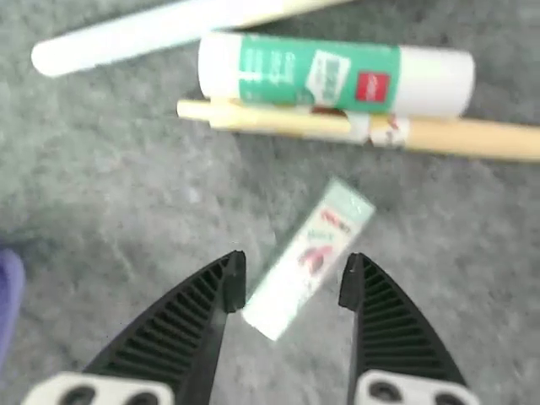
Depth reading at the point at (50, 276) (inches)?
6.3 inches
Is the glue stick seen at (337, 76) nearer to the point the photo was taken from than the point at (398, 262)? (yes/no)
Yes
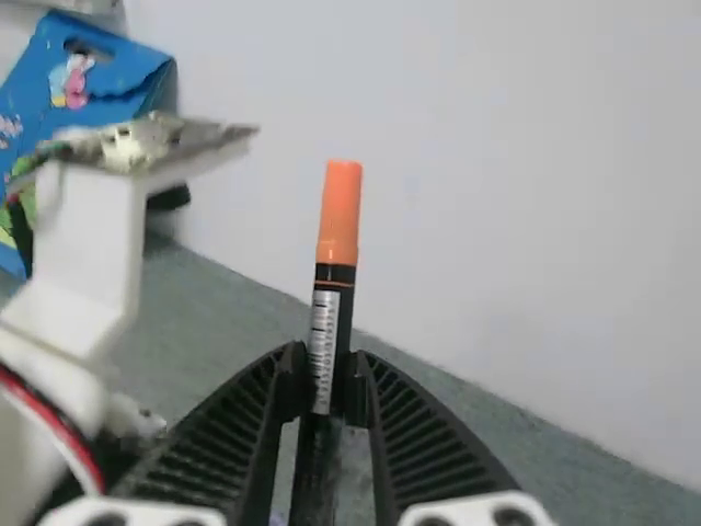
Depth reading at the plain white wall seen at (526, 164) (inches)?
15.3 inches
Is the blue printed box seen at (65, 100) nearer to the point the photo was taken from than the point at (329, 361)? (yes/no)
No
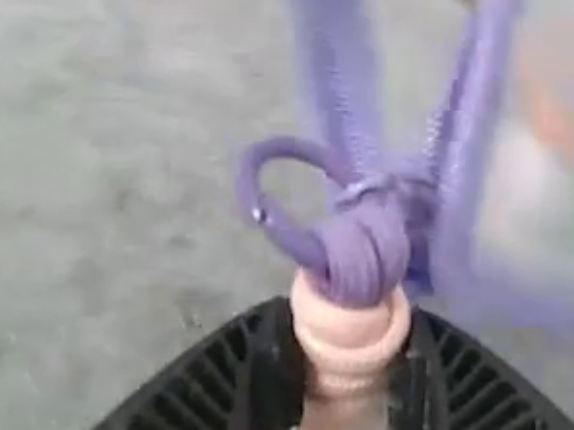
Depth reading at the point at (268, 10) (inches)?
15.7 inches
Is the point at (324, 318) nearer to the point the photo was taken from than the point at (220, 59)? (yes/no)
Yes
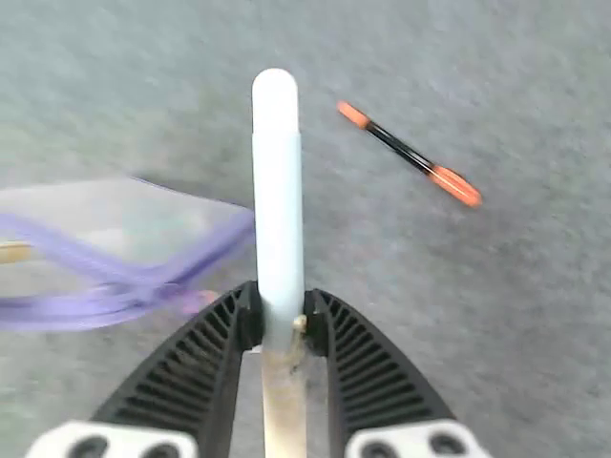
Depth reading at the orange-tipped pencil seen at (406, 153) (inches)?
14.1 inches
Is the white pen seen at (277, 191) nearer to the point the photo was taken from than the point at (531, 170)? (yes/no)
Yes
